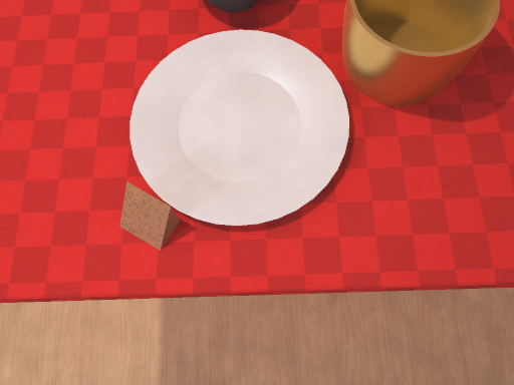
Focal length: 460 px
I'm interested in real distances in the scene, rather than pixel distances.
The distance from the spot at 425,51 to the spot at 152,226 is 35.8 centimetres.
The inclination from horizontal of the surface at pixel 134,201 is 52°.
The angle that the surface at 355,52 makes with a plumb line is 3°.
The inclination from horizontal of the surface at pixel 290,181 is 12°.
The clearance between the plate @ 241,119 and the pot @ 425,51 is 1.6 centimetres.
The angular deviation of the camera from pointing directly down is 20°.
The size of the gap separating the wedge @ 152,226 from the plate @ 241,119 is 0.5 centimetres.
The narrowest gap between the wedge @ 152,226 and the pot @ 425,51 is 23.3 centimetres.
